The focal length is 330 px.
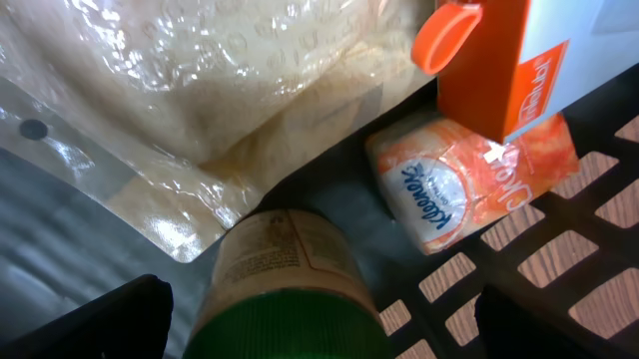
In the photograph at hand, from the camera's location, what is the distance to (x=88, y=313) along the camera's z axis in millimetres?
68

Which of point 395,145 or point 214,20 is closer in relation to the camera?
point 214,20

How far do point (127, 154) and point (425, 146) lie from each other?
10.9cm

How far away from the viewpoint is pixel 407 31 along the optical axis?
0.103 meters

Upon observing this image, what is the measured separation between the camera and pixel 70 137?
0.113 metres

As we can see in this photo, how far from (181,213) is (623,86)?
20.1 centimetres

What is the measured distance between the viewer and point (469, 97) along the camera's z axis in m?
0.101

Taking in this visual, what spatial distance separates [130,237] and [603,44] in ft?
0.608

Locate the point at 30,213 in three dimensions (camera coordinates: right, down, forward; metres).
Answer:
(-0.124, 0.014, 0.136)

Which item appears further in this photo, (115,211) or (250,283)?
(115,211)

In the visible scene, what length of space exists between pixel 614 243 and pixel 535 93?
6.8cm

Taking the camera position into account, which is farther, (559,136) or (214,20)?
(559,136)

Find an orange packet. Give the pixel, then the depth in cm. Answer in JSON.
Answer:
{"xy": [464, 184], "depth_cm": 12.2}

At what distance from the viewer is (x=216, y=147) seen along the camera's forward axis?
0.100 meters

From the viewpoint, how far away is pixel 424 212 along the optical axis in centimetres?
12.7

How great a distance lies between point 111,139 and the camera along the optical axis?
112 millimetres

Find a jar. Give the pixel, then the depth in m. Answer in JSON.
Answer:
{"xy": [285, 264], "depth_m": 0.098}

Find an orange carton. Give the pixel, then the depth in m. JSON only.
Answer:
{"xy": [499, 60], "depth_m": 0.083}

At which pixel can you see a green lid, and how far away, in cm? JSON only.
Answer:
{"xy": [290, 334], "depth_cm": 7.3}

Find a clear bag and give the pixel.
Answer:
[200,90]

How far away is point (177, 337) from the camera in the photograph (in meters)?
0.167

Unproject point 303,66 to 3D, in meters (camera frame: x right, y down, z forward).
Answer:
(-0.005, -0.032, 0.089)
